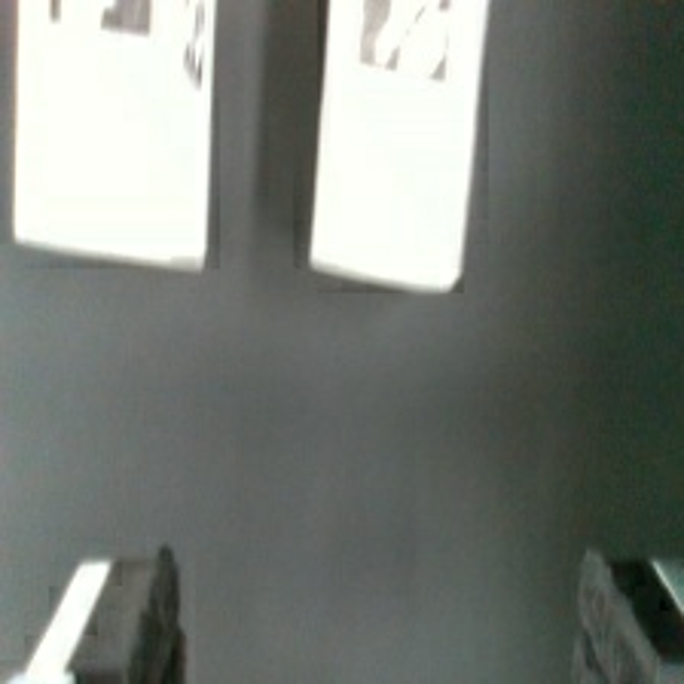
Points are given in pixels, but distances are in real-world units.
Going straight from the spot at (361, 44) to the spot at (392, 209) covers 1.9 centimeters.
The spot at (551, 154) has a depth from the camera of 13.3 centimeters.
The spot at (664, 184) and the spot at (361, 44) differ in depth, and the closer of them is the spot at (361, 44).
When the spot at (392, 209) and the spot at (639, 227) are compared by distance to the camera, the closer is the spot at (392, 209).
In camera coordinates, the spot at (435, 90) has a depth of 9.8 centimeters.
The distance from the camera to the spot at (206, 483) is 12.8 centimeters.
